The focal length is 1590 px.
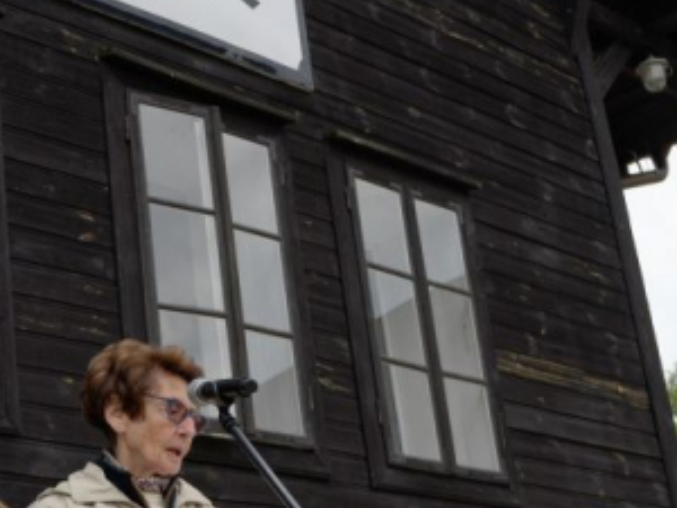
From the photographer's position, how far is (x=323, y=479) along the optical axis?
19.6 ft

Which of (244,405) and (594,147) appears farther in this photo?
(594,147)

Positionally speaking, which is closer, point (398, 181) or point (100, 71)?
point (100, 71)

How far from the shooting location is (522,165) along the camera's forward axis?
7.78 m

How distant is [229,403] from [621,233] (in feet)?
16.9

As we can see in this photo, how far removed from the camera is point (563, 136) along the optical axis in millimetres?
8163

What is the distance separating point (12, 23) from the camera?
5658 mm

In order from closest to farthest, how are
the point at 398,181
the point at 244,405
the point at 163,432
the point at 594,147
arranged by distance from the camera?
the point at 163,432 < the point at 244,405 < the point at 398,181 < the point at 594,147

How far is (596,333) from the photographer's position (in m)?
7.73

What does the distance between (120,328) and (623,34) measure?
4.54m

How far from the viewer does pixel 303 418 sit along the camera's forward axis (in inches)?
237

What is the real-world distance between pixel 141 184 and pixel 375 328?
1248 millimetres

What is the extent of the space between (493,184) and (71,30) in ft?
8.06

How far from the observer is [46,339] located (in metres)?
5.26

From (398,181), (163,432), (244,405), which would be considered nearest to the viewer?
(163,432)

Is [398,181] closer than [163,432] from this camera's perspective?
No

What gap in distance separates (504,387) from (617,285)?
1293mm

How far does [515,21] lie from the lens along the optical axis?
8.26 m

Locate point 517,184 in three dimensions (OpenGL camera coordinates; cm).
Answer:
(87, 34, -769)

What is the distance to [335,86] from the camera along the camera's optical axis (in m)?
6.91

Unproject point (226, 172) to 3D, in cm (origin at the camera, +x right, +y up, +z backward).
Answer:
(-43, 32, -620)

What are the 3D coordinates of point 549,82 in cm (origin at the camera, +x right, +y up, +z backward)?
(110, 89, -830)

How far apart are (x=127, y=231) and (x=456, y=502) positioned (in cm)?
182
